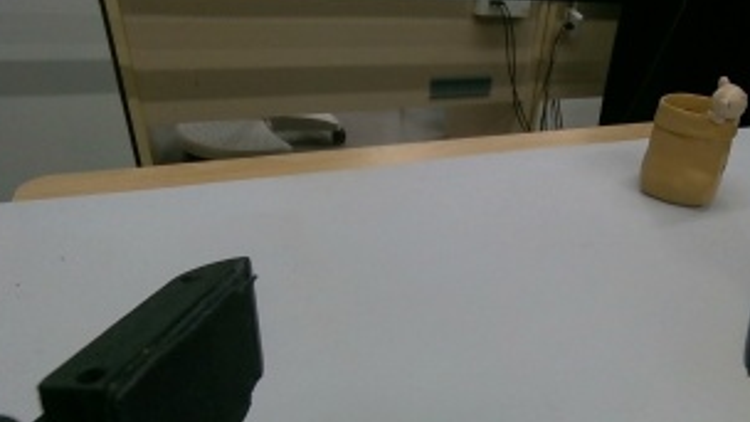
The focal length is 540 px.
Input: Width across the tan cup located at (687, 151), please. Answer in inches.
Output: 2.4
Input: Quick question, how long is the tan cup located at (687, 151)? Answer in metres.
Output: 0.100
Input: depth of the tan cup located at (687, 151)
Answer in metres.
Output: 0.438
